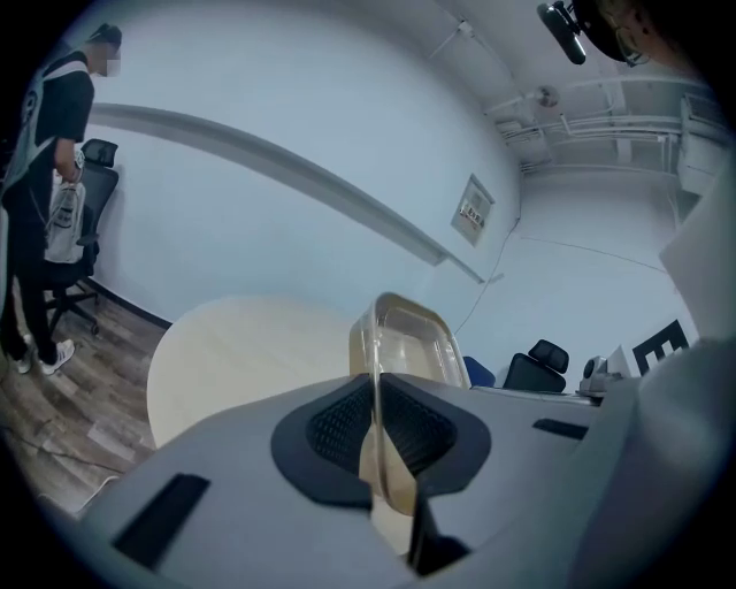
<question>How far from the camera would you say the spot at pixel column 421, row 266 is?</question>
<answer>59.7 inches</answer>
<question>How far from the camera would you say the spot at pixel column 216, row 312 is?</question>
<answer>17.4 inches</answer>
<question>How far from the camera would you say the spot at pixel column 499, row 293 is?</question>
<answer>62.5 inches</answer>
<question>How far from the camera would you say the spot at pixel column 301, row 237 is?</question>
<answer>42.1 inches</answer>
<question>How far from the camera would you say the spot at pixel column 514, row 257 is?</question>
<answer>60.8 inches</answer>
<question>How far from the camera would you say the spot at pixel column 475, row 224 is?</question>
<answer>56.3 inches</answer>
